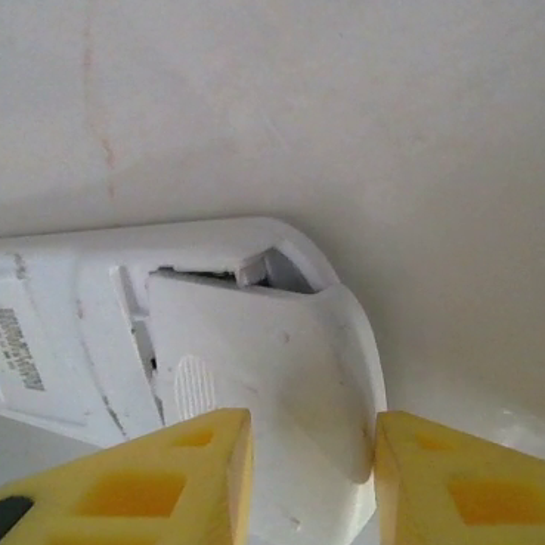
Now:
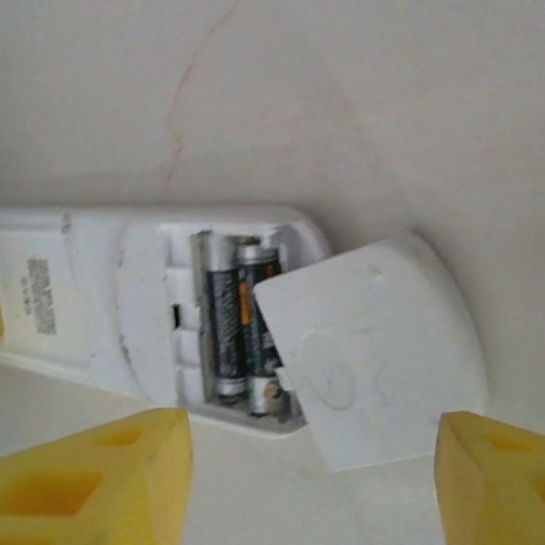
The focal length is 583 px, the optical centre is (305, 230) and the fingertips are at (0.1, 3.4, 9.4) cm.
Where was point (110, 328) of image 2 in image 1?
[93, 387]
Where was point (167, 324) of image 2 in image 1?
[147, 382]
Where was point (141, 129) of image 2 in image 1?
[69, 141]
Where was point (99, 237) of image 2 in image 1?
[56, 281]
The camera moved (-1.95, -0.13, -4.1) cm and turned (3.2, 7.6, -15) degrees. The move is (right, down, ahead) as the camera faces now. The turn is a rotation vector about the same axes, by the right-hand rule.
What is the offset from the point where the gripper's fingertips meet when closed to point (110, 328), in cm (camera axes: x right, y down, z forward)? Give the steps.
Match in image 1: (93, 387)
Lens distortion: small
Without the rotation = (93, 387) rotated by (-3.2, -7.6, 15) degrees = (-44, 358)
Shift in x = -44 - 110 = -154 px
Pixels from centre = -44 - 305 = -349 px
Depth = (focal length × move right - pixels from centre × move ahead) / shift = (583 × (-1.95) - (-349) × (-4.1)) / (-154) = (-1136.85 - 1430.9) / (-154) = -2567.75 / (-154) = 16.7 cm
Right of the camera = (x - centre x) × depth / focal length = (110 - 305) × 16.7 / 583 = -5.6 cm
Down from the camera = (y - centre y) × depth / focal length = (328 - 230) × 16.7 / 583 = 2.8 cm
From the fingertips = (right, down, depth) - fingertips = (-5.6, 2.8, 16.7) - (0.1, 3.4, 9.4) = (-5.7, -0.6, 7.3) cm
Would closing now pinch that exact spot? no
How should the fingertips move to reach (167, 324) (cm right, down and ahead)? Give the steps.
Match in image 1: (147, 382)
Lens distortion: small
Without the rotation = (147, 382) rotated by (-3.2, -7.6, 15) degrees = (17, 366)
Shift in x = 17 - 167 = -150 px
Pixels from centre = 17 - 305 = -288 px
Depth = (focal length × move right - pixels from centre × move ahead) / shift = (583 × (-1.95) - (-288) × (-4.1)) / (-150) = (-1136.85 - 1180.8) / (-150) = -2317.65 / (-150) = 15.5 cm
Right of the camera = (x - centre x) × depth / focal length = (167 - 305) × 15.5 / 583 = -3.7 cm
Down from the camera = (y - centre y) × depth / focal length = (324 - 230) × 15.5 / 583 = 2.5 cm
From the fingertips = (right, down, depth) - fingertips = (-3.7, 2.5, 15.5) - (0.1, 3.4, 9.4) = (-3.8, -0.9, 6.1) cm
Would closing now pinch that exact spot? no
